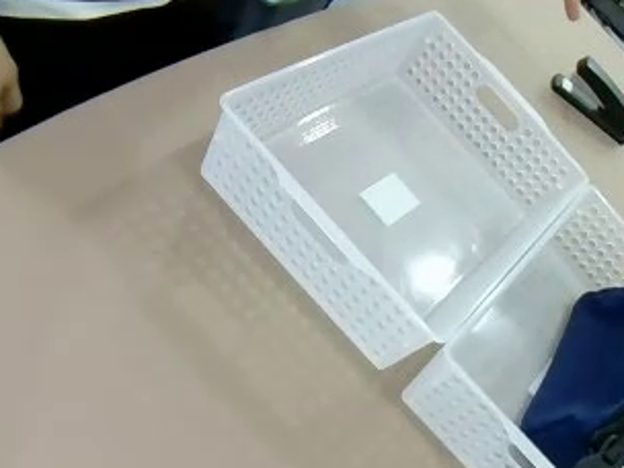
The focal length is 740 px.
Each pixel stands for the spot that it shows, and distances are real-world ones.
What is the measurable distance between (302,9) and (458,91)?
1.073 metres

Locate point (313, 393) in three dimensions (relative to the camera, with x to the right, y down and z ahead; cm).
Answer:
(-0.1, 10.3, 48.0)

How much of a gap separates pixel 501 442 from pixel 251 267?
20.5 centimetres

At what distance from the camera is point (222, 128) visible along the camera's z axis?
0.488 meters

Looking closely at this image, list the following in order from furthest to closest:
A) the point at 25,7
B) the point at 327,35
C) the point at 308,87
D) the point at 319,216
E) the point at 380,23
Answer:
the point at 380,23 > the point at 327,35 > the point at 25,7 > the point at 308,87 > the point at 319,216

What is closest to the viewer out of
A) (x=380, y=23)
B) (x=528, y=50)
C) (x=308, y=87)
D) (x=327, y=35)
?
(x=308, y=87)

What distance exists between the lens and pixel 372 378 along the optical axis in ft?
1.660

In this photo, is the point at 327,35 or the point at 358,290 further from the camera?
the point at 327,35

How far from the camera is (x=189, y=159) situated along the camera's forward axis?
1.764 ft

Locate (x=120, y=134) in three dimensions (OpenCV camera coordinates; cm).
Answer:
(-13.8, -7.3, 52.2)

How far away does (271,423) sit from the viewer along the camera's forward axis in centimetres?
45.3

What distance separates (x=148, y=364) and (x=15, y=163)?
0.163m

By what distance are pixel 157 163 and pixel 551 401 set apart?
34.2cm

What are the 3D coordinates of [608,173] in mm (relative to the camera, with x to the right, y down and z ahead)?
(340, -76, 815)

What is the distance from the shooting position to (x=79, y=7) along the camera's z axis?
64.8 cm

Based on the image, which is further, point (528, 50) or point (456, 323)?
point (528, 50)

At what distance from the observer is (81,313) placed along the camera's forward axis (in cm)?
43.7

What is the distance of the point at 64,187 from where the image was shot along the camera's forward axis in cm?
47.8

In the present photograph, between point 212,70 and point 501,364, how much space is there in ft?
1.090

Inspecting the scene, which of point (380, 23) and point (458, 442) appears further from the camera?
point (380, 23)

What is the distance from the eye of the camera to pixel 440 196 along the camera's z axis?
0.643 m

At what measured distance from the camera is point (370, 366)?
51.0 cm

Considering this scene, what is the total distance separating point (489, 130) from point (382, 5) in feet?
0.646
